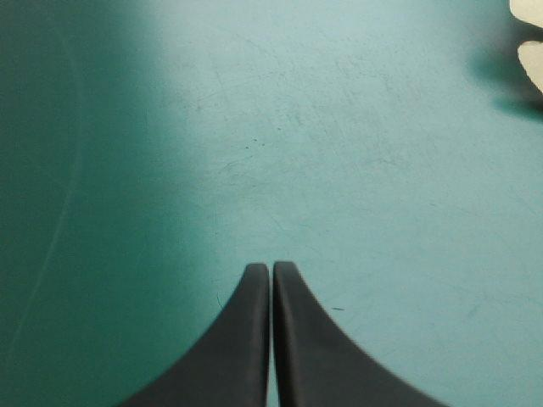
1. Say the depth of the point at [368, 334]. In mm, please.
I'd estimate 301 mm.
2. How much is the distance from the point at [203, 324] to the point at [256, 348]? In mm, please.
That's roughly 245 mm.
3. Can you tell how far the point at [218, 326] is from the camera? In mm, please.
It's roughly 83 mm from the lens.
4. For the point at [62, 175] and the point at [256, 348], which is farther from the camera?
The point at [62, 175] is the farther one.
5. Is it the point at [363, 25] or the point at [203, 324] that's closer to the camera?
The point at [203, 324], by the look of it.
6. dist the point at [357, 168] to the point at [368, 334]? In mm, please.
Just about 161 mm.
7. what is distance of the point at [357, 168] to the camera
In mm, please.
The point at [357, 168] sits about 405 mm away.
